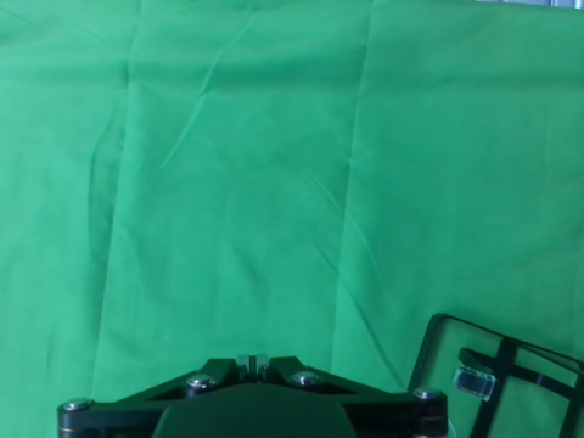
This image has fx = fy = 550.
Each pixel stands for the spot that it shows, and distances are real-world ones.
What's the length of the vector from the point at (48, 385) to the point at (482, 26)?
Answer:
0.426 m
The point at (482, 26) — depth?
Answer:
0.425 m
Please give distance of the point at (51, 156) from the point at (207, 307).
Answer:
0.166 m
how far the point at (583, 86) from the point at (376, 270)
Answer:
0.210 m
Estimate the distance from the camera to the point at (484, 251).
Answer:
0.427 m
